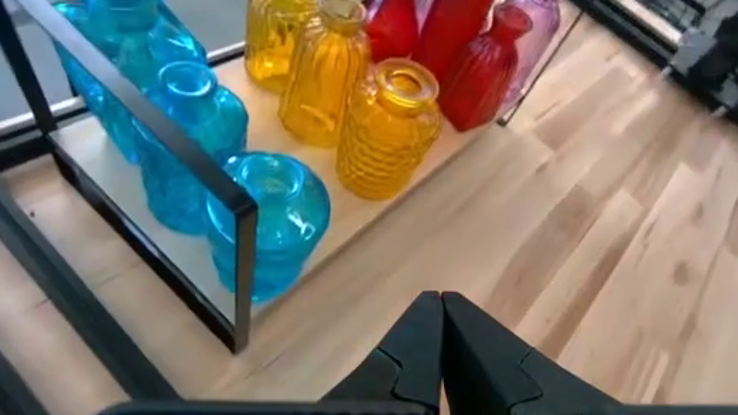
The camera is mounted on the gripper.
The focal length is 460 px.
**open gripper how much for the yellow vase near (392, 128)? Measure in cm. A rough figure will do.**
Approximately 6 cm.

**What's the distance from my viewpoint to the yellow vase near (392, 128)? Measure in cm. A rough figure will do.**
Approximately 31 cm.

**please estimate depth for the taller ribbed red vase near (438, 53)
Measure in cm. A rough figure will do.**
Approximately 43 cm.

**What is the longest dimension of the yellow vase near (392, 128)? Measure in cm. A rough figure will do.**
Approximately 11 cm.

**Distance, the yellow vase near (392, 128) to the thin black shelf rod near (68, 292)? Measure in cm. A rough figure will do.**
Approximately 23 cm.

